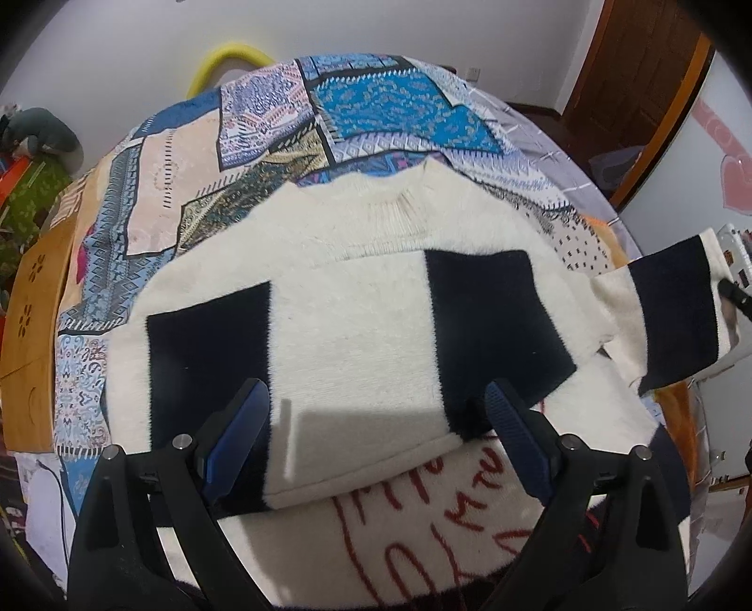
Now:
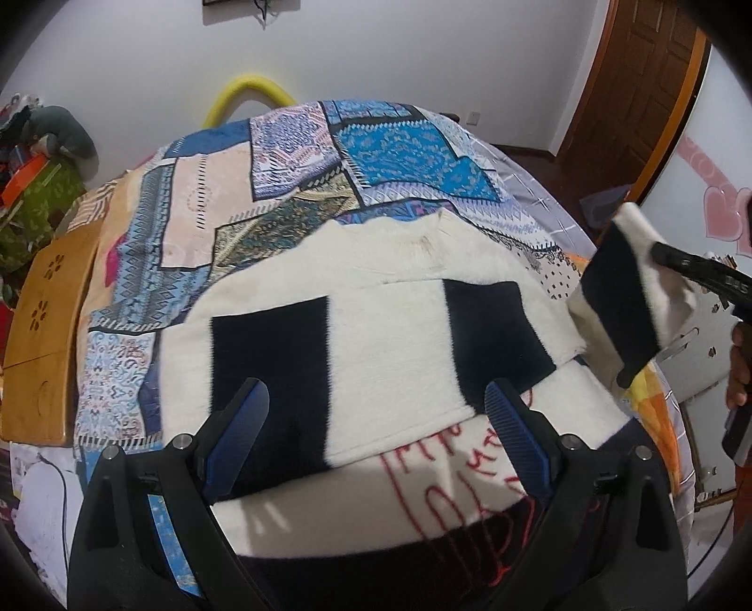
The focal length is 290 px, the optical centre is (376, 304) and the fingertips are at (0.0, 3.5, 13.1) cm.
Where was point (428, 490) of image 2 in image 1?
[390, 548]
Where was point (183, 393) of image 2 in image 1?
[125, 406]
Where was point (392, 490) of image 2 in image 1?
[343, 544]
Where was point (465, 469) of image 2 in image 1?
[442, 521]
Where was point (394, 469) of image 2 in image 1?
[349, 518]
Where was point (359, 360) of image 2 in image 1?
[310, 365]
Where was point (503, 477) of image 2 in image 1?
[492, 532]
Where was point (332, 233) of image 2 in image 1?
[287, 197]
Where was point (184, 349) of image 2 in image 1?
[125, 355]
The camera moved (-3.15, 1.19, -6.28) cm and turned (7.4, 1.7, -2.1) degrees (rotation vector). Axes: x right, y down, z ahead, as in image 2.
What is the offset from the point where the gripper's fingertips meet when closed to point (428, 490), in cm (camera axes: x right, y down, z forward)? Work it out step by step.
In image 1: (390, 548)
Lens distortion: too large to triangulate
Depth: about 14.5 cm
Right of the camera: about 3.1 cm
Down from the camera: about 11.1 cm
Offset = (right, down, depth) - fingertips = (3.1, 11.1, 14.5) - (0.0, 3.5, 13.1) = (3.1, 7.6, 1.4) cm
Between the fingers? no
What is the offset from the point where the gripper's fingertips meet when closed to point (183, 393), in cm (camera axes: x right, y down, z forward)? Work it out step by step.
In image 1: (125, 406)
Lens distortion: too large to triangulate
Depth: about 18.7 cm
Right of the camera: about -15.5 cm
Down from the camera: about 7.2 cm
Offset = (right, down, depth) - fingertips = (-15.5, 7.2, 18.7) - (0.0, 3.5, 13.1) = (-15.5, 3.7, 5.6) cm
Between the fingers? no
